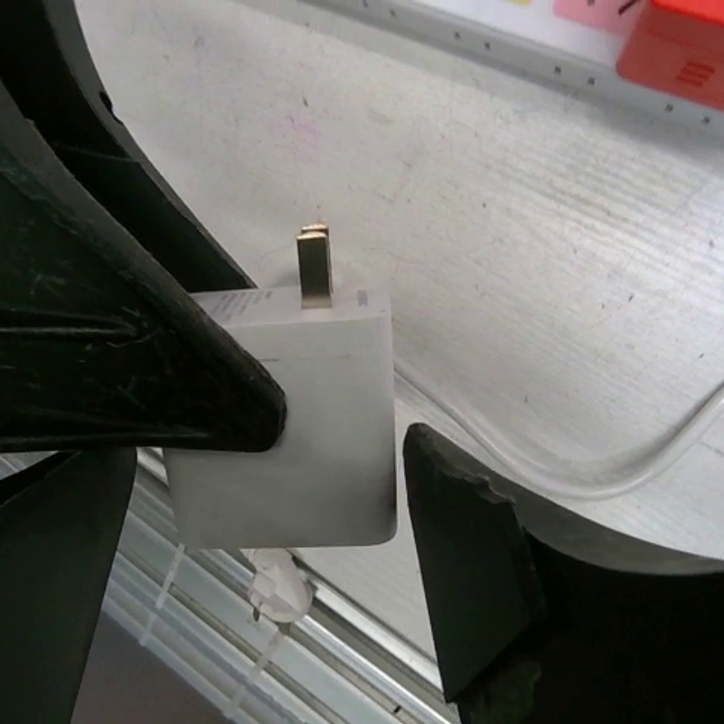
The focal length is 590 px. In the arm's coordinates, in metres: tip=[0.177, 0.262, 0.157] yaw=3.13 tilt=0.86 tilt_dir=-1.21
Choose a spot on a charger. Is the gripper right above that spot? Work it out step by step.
Charger: at (320, 489)
Spot straight below the gripper: (268, 436)
Error right in the image ~ 0.018 m
Error up in the image ~ -0.009 m
Image right, in the arm's axes = (cos(yaw), sin(yaw)) = (cos(3.13), sin(3.13)) = (-1.000, 0.012)
Image up, in the arm's axes = (-sin(yaw), cos(yaw)) = (-0.012, -1.000)
Move = error right * image right + error up * image up = 0.018 * (-1.000, 0.012) + (-0.009) * (-0.012, -1.000) = (-0.018, 0.009) m
New position = tip + move = (0.177, 0.262) + (-0.018, 0.009) = (0.159, 0.271) m
Length of the move = sqrt((-0.018)**2 + 0.009**2) = 0.02012 m
Lined up (within 0.02 m)? 0.02012 >= 0.02, so no
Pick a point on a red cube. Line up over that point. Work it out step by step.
Red cube: at (703, 52)
Spot straight below the gripper: (268, 436)
Error right in the image ~ 0.101 m
Error up in the image ~ 0.105 m
Image right, in the arm's axes = (cos(yaw), sin(yaw)) = (cos(3.13), sin(3.13)) = (-1.000, 0.012)
Image up, in the arm's axes = (-sin(yaw), cos(yaw)) = (-0.012, -1.000)
Move = error right * image right + error up * image up = 0.101 * (-1.000, 0.012) + 0.105 * (-0.012, -1.000) = (-0.102, -0.104) m
New position = tip + move = (0.177, 0.262) + (-0.102, -0.104) = (0.075, 0.158) m
Length of the move = sqrt((-0.102)**2 + (-0.104)**2) = 0.146 m
Lined up to begin with (within 0.02 m)? 0.146 >= 0.02, so no
